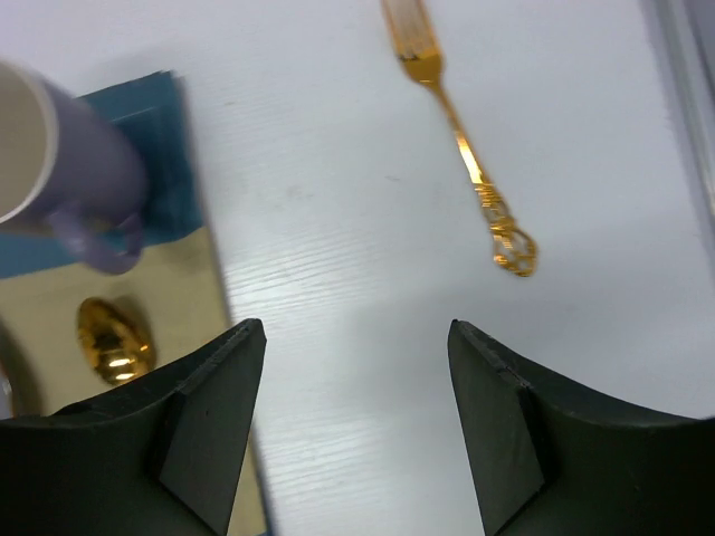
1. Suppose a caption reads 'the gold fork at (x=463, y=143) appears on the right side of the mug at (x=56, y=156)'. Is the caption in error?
no
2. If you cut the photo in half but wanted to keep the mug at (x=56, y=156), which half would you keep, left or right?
left
